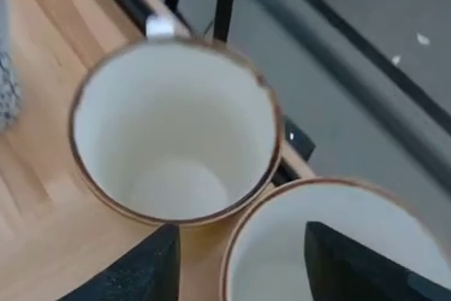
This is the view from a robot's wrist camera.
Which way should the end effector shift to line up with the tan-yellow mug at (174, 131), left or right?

left

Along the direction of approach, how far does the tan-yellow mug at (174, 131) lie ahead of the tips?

~3.3in

